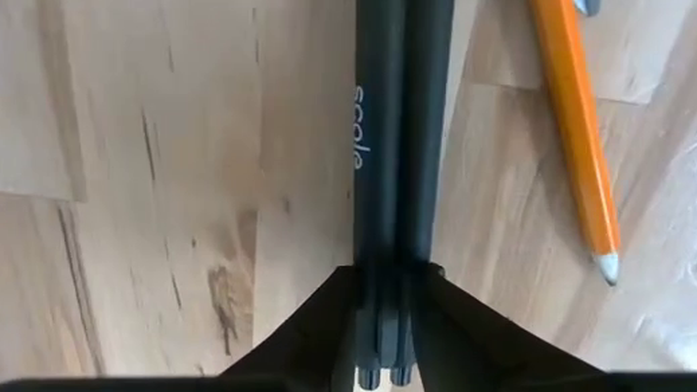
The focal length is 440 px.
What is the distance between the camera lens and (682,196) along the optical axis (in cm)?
10.4

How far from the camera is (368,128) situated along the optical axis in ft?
0.296

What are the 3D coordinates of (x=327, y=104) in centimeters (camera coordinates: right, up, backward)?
(-0.5, 2.0, -9.8)

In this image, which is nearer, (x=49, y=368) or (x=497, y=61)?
(x=497, y=61)

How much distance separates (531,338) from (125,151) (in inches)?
3.75

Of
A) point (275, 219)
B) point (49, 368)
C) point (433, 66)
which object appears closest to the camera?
point (433, 66)

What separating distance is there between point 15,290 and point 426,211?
11.5 cm

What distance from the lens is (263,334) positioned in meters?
0.123

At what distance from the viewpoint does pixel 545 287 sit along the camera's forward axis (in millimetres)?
115

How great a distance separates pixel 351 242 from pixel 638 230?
72mm

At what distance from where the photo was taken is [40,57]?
3.78 inches

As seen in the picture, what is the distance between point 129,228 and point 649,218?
13.1cm

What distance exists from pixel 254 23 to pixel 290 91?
16 mm

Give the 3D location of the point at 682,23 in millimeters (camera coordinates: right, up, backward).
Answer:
(69, 36, -90)

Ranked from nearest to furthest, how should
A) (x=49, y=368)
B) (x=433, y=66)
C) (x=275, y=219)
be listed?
(x=433, y=66) < (x=275, y=219) < (x=49, y=368)

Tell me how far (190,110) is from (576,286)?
10.7cm

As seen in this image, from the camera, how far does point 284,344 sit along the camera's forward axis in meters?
0.065

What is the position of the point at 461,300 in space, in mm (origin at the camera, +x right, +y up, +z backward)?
(22, -20, -83)

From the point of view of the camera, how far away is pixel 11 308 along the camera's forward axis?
12.2cm

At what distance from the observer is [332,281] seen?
9.3 centimetres

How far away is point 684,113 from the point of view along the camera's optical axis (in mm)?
97

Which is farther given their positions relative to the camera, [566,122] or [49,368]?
[49,368]
